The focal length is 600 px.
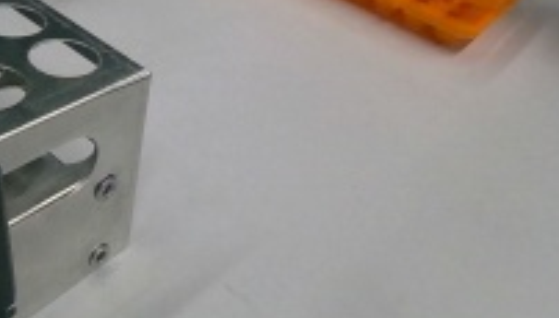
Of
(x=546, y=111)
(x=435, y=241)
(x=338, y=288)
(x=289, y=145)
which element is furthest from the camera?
(x=546, y=111)

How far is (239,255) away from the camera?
0.219m

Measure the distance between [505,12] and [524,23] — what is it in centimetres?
1.7

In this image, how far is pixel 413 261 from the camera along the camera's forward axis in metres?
0.238

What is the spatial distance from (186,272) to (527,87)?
0.258 metres

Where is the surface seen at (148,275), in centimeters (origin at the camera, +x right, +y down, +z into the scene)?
(-4.5, 3.9, 20.3)

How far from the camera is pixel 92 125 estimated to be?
157mm

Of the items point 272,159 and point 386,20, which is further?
point 386,20

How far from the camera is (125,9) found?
1.090 ft

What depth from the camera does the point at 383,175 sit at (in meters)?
0.275

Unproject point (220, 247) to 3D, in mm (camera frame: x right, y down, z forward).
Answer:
(-22, 32, 219)

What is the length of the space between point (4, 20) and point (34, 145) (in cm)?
5.1

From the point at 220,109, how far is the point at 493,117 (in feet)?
0.509

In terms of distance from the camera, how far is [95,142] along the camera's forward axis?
162mm

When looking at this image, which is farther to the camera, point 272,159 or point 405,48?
point 405,48

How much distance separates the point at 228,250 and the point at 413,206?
8.9 centimetres

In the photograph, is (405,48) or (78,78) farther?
(405,48)

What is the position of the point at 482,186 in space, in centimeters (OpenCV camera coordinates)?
(9.4, 1.3, 28.6)

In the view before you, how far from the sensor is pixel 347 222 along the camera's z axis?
246 mm

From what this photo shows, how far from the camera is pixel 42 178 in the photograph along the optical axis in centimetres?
15.6

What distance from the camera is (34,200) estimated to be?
0.512 ft

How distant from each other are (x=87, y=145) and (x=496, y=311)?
16.0 centimetres

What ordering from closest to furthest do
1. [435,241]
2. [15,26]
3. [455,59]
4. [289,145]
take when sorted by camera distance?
[15,26]
[435,241]
[289,145]
[455,59]
